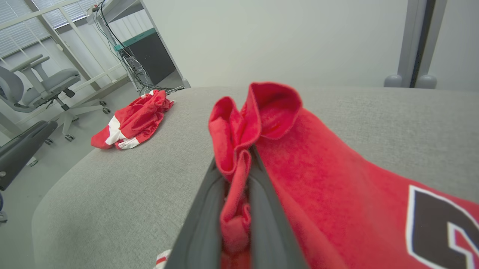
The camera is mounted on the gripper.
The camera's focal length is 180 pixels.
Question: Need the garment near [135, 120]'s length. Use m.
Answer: Approximately 0.195m

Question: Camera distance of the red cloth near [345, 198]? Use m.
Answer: Approximately 0.133m

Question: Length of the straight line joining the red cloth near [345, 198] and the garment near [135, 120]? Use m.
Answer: Approximately 0.376m

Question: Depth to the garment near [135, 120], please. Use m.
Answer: Approximately 0.366m

